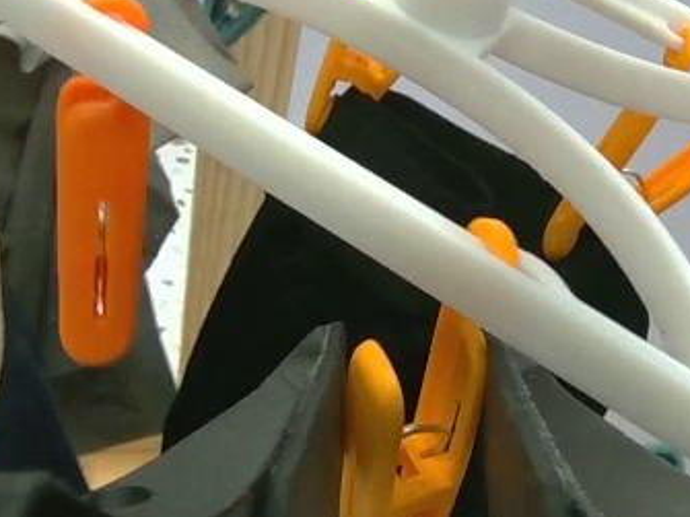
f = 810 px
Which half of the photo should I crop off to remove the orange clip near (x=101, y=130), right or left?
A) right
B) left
B)
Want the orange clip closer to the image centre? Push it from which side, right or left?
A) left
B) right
A)
